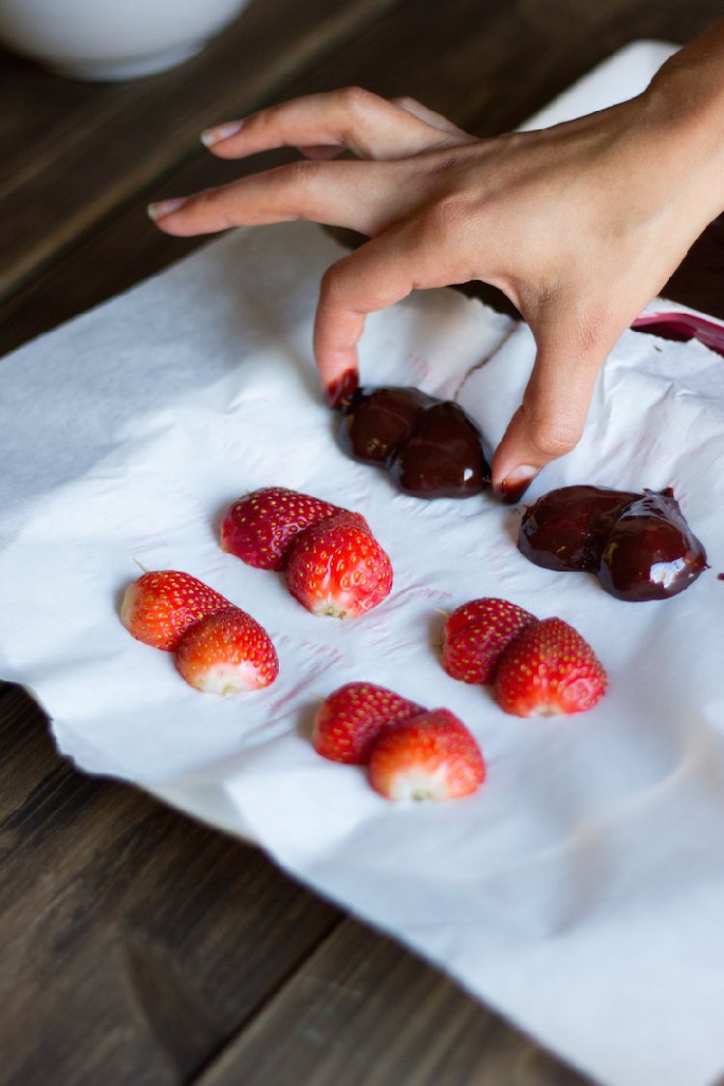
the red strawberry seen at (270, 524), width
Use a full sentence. From the image, the width of the red strawberry seen at (270, 524) is estimated at 0.024 meters.
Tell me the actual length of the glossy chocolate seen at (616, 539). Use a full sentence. End to end, the glossy chocolate seen at (616, 539) spans about 0.053 meters.
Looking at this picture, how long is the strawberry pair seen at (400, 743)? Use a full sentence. The longest measurement of the strawberry pair seen at (400, 743) is around 0.046 meters.
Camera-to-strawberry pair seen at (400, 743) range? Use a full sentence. The range from the camera to the strawberry pair seen at (400, 743) is 0.474 meters.
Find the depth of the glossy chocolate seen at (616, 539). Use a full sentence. The depth of the glossy chocolate seen at (616, 539) is 0.529 meters.
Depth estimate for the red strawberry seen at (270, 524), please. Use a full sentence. The z-distance from the camera to the red strawberry seen at (270, 524) is 0.548 meters.
